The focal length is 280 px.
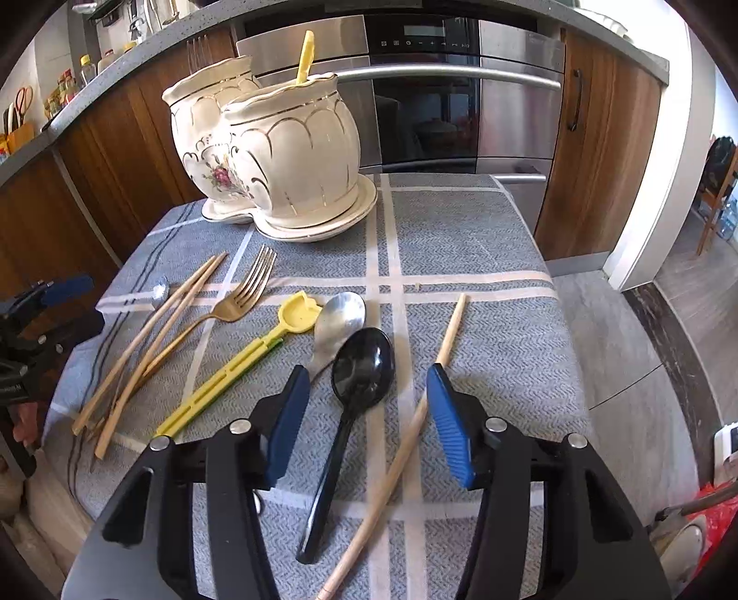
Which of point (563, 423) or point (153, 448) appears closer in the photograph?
point (153, 448)

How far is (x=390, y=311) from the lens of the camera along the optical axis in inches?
6.41

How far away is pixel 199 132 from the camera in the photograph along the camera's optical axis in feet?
0.520

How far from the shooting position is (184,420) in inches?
4.87

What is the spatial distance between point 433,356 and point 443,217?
12.4 centimetres

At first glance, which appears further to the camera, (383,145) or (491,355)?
(383,145)

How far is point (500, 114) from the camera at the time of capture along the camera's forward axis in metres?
0.400

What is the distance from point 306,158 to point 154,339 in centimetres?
17.0

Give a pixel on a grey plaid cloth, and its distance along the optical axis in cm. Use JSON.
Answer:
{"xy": [461, 240], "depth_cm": 19.5}

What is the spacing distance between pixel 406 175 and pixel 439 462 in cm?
25.4

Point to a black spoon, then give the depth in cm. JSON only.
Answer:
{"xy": [360, 369], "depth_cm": 12.9}

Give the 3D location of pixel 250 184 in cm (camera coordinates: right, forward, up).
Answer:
(-7.4, 16.1, 7.6)

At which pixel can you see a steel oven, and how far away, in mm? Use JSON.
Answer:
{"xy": [438, 93], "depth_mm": 373}

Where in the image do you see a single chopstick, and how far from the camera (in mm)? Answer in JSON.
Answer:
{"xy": [415, 416], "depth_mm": 122}

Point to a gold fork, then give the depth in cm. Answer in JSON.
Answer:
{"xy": [245, 296], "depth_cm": 18.6}

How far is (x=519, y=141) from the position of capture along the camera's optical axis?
44.2cm

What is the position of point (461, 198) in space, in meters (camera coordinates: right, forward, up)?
(0.085, 0.231, 0.093)

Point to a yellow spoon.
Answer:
(306, 56)

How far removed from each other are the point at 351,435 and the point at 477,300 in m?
0.104

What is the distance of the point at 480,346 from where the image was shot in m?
0.140

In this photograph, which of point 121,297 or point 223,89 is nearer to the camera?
point 223,89

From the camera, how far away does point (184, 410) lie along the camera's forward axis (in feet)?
0.414

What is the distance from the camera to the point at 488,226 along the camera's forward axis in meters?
0.202
